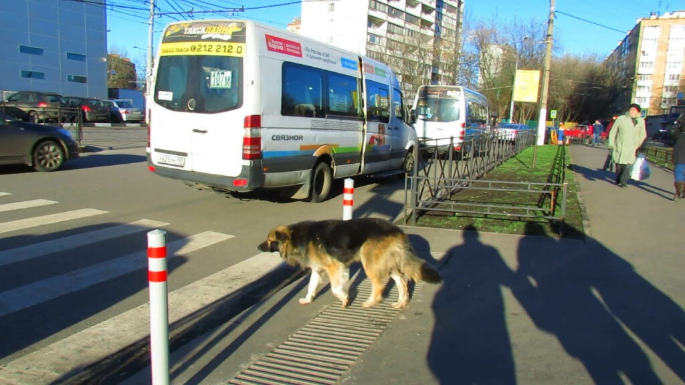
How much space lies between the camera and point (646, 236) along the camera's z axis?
24.4 ft

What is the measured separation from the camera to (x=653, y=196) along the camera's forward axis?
10758 millimetres

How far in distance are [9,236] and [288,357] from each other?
4.77m

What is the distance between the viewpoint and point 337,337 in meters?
4.06

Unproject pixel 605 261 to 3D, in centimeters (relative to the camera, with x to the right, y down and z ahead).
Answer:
(322, 84, 620)

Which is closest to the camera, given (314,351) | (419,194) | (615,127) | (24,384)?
(24,384)

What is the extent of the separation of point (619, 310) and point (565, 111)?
7543cm

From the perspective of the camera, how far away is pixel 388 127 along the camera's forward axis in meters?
12.2

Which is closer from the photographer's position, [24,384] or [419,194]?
[24,384]

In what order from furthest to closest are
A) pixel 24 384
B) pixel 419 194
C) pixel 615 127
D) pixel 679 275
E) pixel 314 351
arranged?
1. pixel 615 127
2. pixel 419 194
3. pixel 679 275
4. pixel 314 351
5. pixel 24 384

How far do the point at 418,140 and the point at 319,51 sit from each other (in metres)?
2.49

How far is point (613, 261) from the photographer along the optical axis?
6.18 metres

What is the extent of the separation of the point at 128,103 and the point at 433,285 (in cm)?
3725

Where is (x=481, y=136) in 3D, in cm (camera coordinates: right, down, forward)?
(353, -141, 1281)

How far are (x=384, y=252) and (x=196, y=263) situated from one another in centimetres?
251

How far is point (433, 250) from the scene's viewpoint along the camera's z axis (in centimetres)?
661

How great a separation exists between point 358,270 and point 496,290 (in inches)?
61.4

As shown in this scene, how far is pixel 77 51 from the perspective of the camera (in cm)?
4525

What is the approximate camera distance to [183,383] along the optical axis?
3.27 m

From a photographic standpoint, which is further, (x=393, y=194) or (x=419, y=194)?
(x=393, y=194)

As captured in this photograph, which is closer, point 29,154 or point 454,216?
point 454,216

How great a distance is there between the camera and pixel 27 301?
4477 millimetres

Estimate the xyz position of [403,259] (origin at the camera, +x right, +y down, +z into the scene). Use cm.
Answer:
(54, 60, 450)
